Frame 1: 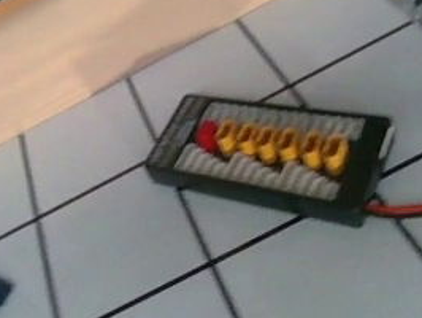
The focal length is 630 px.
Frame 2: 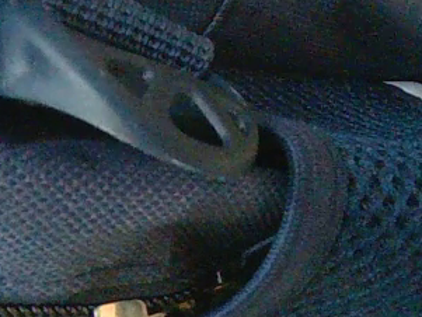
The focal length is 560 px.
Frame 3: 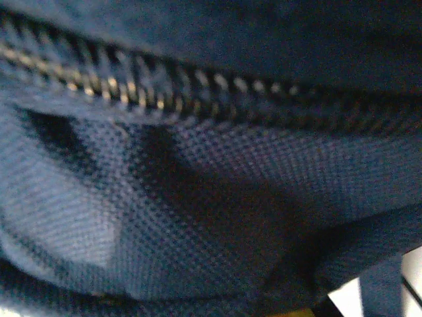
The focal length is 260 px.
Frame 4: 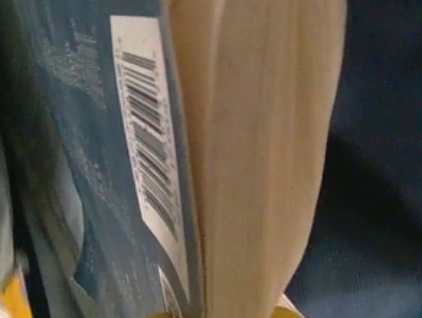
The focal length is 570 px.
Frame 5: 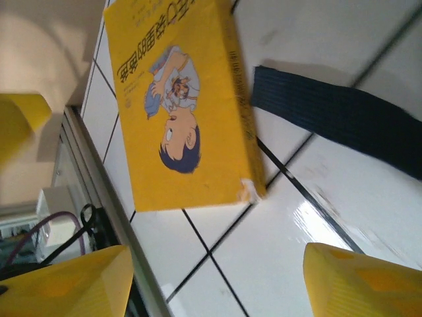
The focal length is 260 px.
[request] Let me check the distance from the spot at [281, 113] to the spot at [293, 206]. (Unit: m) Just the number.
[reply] 0.056
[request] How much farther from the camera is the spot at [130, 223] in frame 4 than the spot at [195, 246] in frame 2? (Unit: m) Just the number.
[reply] 0.024
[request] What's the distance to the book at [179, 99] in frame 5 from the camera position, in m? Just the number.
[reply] 0.204
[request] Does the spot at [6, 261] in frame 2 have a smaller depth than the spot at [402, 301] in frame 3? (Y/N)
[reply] Y
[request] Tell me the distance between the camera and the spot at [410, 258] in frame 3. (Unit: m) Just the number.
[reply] 0.170
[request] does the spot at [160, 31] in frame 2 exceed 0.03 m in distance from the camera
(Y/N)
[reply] Y
